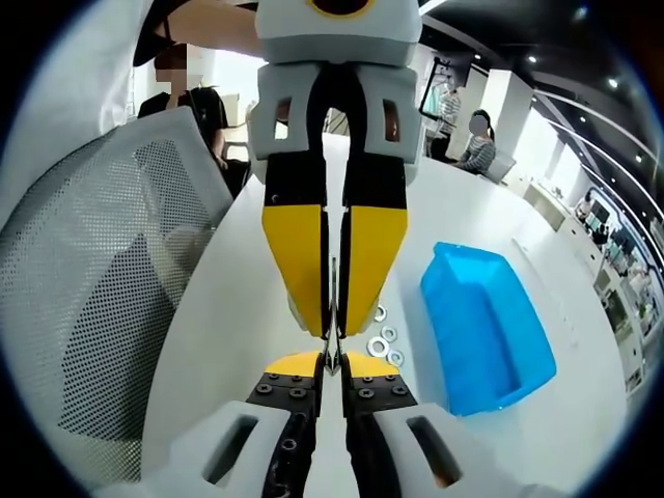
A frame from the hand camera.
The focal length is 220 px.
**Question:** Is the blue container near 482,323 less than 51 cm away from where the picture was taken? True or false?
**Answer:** True

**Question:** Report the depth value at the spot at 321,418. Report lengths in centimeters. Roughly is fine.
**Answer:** 12 cm

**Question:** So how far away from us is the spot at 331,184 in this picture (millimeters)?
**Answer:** 374 mm

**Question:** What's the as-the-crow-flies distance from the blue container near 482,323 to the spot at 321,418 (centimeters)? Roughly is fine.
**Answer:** 20 cm

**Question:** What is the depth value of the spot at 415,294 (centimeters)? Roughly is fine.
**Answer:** 22 cm

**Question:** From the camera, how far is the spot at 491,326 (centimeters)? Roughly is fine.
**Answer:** 20 cm

